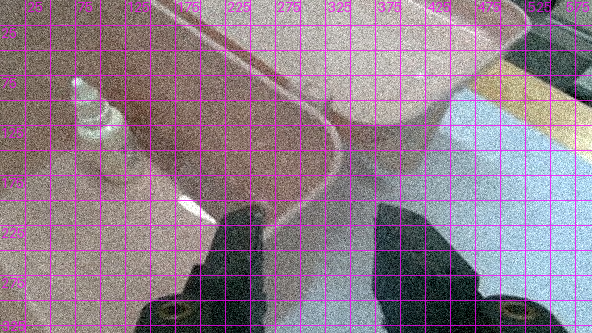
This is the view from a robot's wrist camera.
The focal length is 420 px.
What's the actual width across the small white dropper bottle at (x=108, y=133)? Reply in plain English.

2.9 cm or so.

